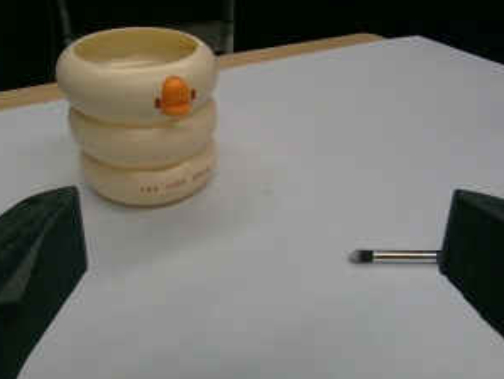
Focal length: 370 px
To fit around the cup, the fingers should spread 97mm.
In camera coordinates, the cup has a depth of 210mm.
